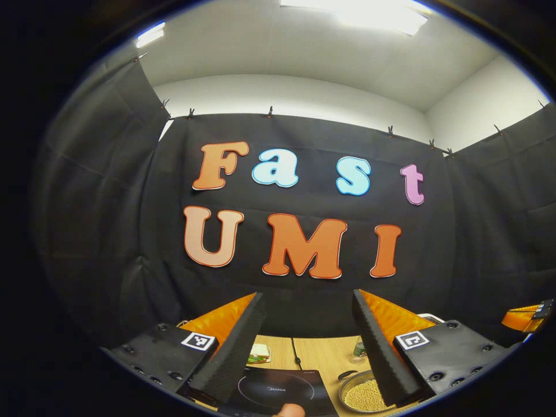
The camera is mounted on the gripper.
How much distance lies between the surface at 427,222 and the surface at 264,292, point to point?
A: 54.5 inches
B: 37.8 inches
B
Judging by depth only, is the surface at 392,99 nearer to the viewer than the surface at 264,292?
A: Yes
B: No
B
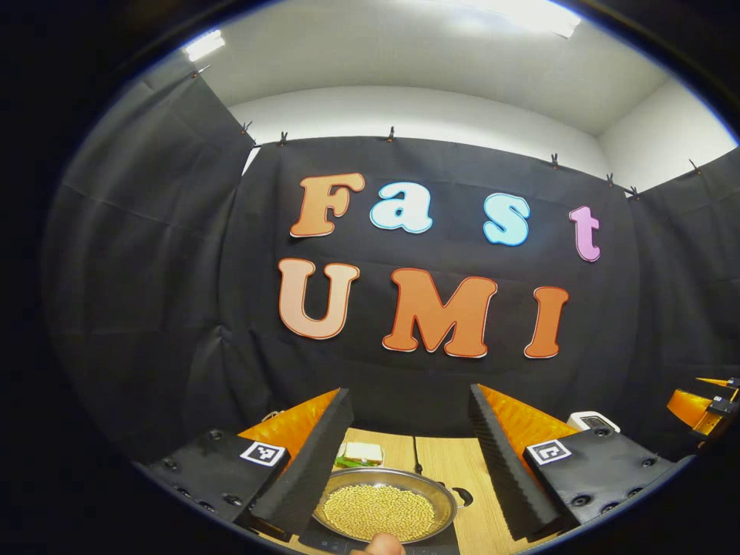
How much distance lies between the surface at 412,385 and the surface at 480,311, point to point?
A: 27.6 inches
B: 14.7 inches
B
